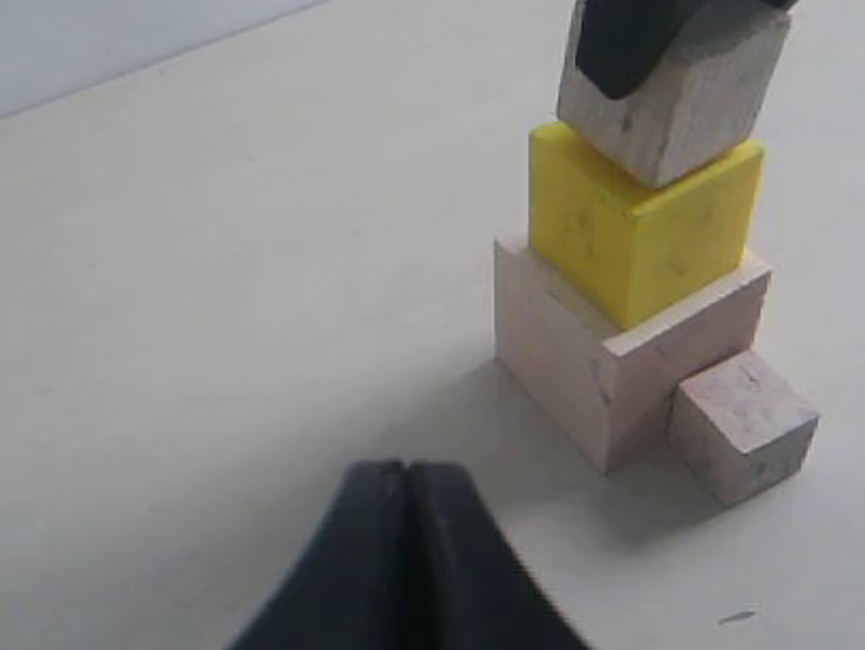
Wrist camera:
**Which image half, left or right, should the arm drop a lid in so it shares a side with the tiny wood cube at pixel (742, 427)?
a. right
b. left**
a. right

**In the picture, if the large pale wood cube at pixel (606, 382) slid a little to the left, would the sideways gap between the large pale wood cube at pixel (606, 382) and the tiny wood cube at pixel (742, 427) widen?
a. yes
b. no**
a. yes

